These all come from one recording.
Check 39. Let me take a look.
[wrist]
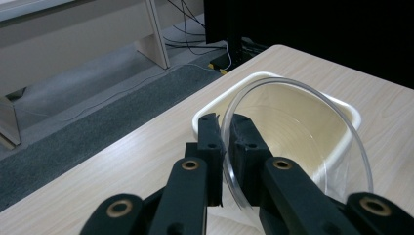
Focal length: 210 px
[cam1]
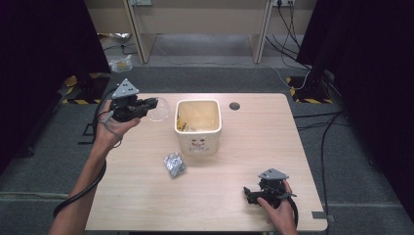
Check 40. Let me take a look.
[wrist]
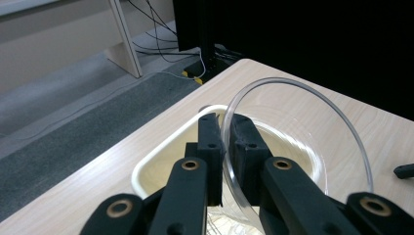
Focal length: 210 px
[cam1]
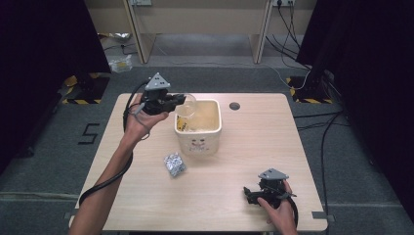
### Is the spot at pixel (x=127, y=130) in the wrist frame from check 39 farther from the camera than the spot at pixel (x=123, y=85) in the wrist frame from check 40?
no

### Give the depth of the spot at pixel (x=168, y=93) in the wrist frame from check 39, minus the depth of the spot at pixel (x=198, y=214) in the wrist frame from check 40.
1.595 meters

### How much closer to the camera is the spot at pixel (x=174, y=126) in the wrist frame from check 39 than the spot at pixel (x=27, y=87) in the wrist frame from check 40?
1.372 meters

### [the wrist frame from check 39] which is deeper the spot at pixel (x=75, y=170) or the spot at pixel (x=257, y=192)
the spot at pixel (x=75, y=170)

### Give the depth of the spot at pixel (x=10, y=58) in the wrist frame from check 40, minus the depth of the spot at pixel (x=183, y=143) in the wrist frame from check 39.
0.751 meters

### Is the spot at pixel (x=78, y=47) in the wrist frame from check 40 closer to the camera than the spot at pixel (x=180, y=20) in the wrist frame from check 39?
yes

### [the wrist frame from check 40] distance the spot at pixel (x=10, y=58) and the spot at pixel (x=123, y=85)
about 0.710 meters

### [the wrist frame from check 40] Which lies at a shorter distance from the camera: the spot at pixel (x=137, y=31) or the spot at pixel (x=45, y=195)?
the spot at pixel (x=45, y=195)

